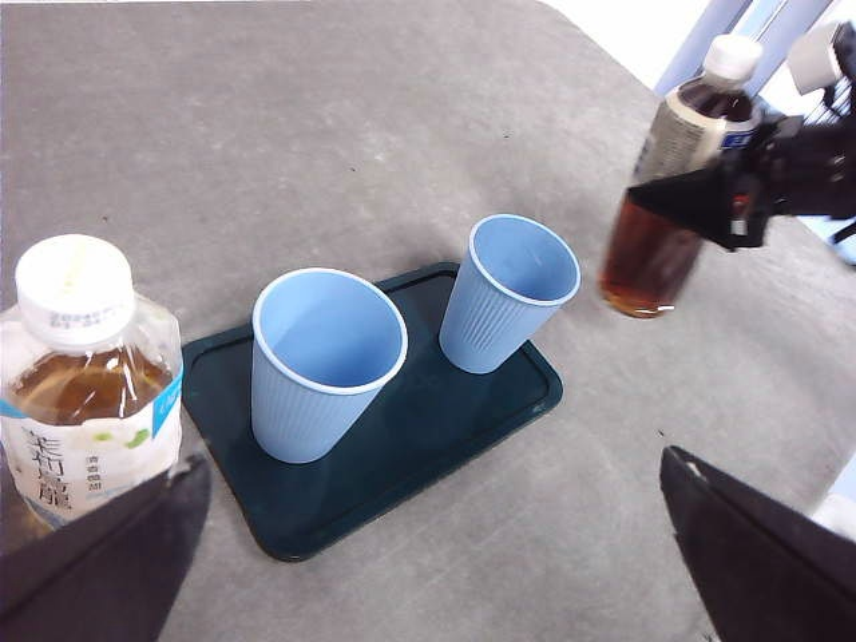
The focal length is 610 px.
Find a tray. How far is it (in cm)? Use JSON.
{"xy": [438, 415], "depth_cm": 45.0}
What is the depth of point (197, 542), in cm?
11.6
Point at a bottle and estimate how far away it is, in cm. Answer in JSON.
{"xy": [90, 373], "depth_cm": 19.5}
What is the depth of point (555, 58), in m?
0.93
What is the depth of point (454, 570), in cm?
38.5
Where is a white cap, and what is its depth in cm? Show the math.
Position in the image: (72, 277)
Edge pixels: (66, 236), (83, 345)
Span in the image = sqrt((83 - 66)**2 + (345 - 236)**2) = 110 px
Real span ~ 3.4 cm
Depth = focal length * real span / span in the image = 610 * 3.4 / 110 = 18.9 cm
